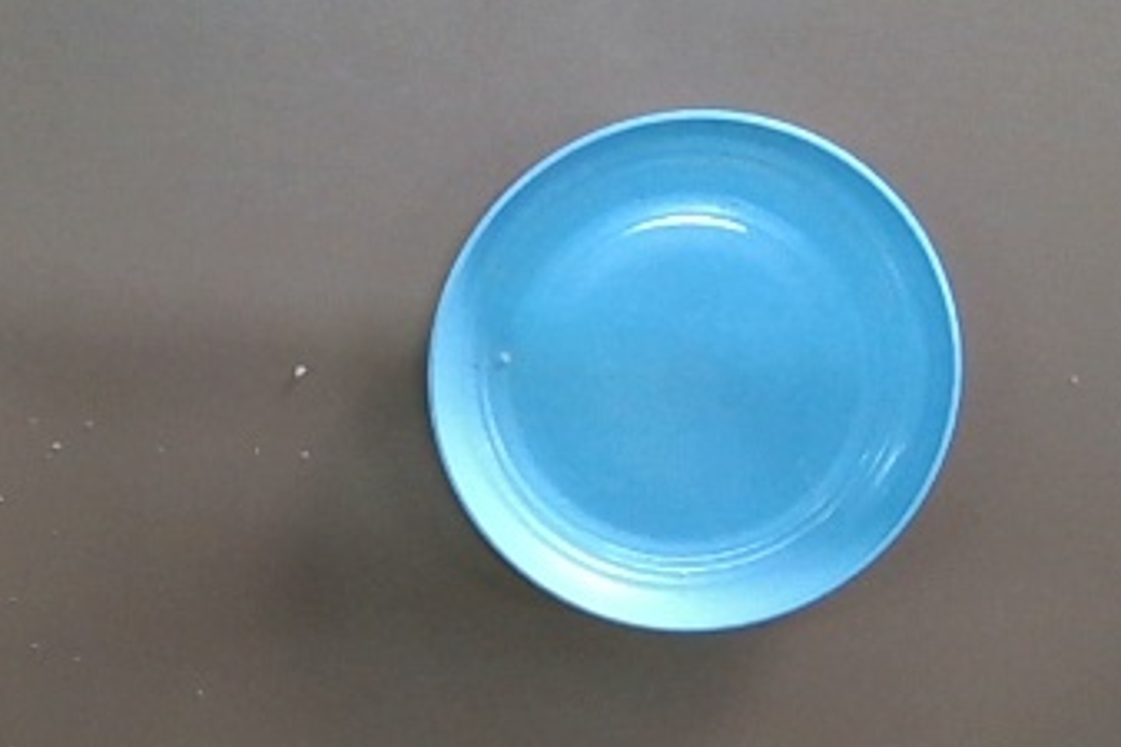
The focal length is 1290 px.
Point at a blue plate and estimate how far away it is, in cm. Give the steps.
Pixel: (698, 340)
Opposite edges: (429, 370), (960, 370)
Size in pixels = 960 − 429 = 531 px
True size ≈ 19.8 cm
Distance = focal length × true size / size in pixels = 1290 × 19.8 / 531 = 48.1 cm
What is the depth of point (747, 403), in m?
0.498
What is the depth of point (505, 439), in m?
0.500
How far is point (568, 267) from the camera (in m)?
0.489
